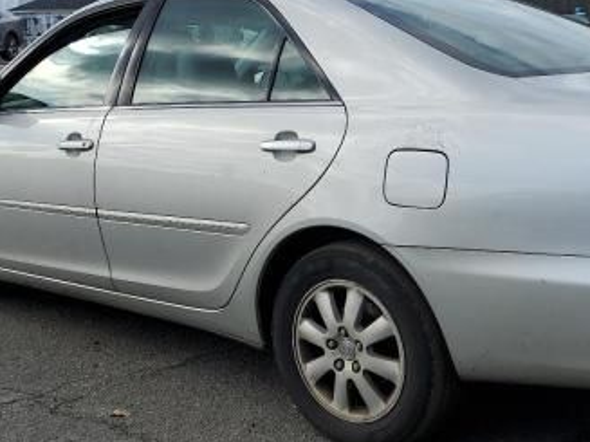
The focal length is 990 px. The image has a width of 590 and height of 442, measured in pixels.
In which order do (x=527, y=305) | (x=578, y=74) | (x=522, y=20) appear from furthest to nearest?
(x=522, y=20) > (x=578, y=74) > (x=527, y=305)

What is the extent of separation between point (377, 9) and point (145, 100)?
1.02m

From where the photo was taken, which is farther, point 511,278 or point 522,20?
point 522,20

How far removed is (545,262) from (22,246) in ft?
8.37

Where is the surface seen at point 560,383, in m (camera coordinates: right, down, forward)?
(0.74, 0.46, 2.74)

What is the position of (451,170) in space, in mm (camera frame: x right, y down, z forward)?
(450, -145, 2810)

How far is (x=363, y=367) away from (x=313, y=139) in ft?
2.43

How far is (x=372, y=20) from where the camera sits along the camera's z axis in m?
3.26

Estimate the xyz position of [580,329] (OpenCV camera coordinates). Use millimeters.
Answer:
(768, 292, 2628)

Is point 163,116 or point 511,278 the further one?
point 163,116

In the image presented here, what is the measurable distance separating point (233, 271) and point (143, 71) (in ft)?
3.20

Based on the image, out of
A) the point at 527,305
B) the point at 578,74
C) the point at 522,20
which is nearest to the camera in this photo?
the point at 527,305

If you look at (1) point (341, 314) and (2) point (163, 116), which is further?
(2) point (163, 116)

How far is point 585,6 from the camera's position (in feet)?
100

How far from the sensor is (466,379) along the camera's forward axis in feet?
9.53

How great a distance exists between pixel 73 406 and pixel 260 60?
1465mm

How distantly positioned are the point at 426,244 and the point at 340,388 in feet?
2.07

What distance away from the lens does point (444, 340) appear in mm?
2907

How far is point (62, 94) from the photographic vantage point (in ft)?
14.0

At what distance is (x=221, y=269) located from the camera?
349cm

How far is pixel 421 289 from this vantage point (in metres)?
2.90

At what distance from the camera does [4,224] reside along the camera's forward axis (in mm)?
4442

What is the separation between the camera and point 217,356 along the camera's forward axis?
4232 millimetres
